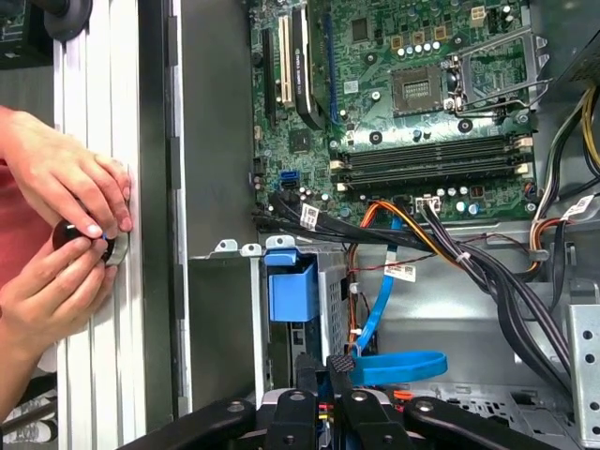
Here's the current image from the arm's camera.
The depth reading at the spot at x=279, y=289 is 8.2 in.
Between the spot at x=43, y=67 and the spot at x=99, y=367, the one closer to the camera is the spot at x=99, y=367.
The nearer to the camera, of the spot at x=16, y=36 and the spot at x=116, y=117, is the spot at x=116, y=117.
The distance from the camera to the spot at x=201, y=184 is 9.8 in.
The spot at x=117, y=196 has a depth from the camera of 16.3 in.
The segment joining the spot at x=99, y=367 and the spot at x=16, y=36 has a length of 69.4 in.
